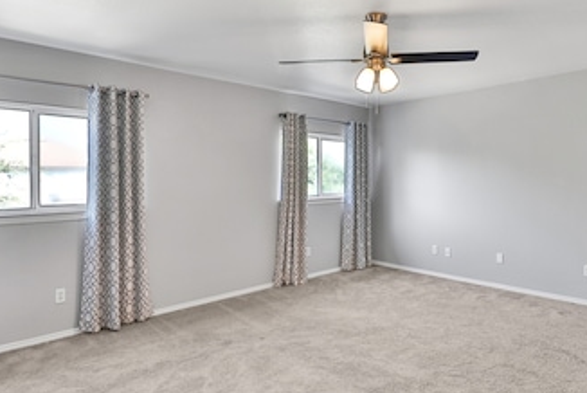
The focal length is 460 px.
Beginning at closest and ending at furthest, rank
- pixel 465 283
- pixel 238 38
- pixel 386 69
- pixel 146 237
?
1. pixel 386 69
2. pixel 238 38
3. pixel 146 237
4. pixel 465 283

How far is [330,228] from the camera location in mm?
6187

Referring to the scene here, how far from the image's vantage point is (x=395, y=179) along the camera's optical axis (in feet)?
20.8

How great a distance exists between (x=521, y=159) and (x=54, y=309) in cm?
479

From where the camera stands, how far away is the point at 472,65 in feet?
13.8

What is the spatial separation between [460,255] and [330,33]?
345 centimetres

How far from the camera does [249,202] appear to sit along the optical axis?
5310 mm

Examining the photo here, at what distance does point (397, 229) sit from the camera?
6354 millimetres

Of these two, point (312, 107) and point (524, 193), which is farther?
point (312, 107)

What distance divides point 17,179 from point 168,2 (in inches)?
79.2

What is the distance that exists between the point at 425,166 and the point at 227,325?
3.29m

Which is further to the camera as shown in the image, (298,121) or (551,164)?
(298,121)

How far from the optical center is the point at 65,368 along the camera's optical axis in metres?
3.41

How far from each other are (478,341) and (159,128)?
346cm

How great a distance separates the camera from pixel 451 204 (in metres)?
5.65

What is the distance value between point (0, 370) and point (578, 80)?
5536 mm

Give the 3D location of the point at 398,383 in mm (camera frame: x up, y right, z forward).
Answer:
(-1196, 701, 2948)

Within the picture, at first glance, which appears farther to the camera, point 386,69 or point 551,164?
point 551,164

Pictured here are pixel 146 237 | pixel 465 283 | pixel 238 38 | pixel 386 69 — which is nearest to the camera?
pixel 386 69

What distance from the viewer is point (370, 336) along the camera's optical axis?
12.5 feet

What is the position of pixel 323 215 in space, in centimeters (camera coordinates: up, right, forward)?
(-24, 44, 610)

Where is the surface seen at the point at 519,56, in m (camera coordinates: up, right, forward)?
(1.27, 2.06, 3.91)

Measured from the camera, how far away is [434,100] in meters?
5.76
